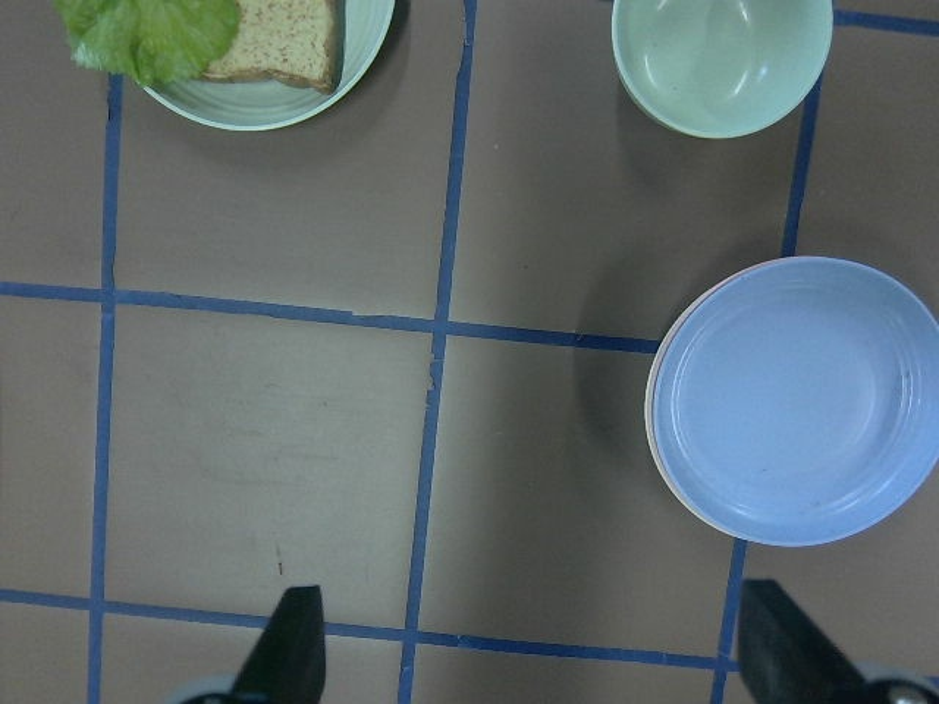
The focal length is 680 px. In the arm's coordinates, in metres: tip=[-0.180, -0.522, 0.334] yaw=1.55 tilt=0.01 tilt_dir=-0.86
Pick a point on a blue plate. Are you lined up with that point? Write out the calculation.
Blue plate: at (794, 389)
Going straight down, the gripper lands at: (494, 380)
Offset right in the picture ≈ 0.219 m
Offset up in the picture ≈ -0.008 m
Picture right, in the arm's axes = (cos(yaw), sin(yaw)) = (cos(1.55), sin(1.55)) = (0.021, 1.000)
Picture up, in the arm's axes = (-sin(yaw), cos(yaw)) = (-1.000, 0.021)
Move = offset right · picture right + offset up · picture up = 0.219 · (0.021, 1.000) + (-0.008) · (-1.000, 0.021) = (0.013, 0.219) m
Target = tip + move = (-0.180, -0.522) + (0.013, 0.219) = (-0.167, -0.303) m
Distance to move = √(0.013² + 0.219²) = 0.219 m
Lined up (within 0.02 m)? 0.219 ≥ 0.02, so no
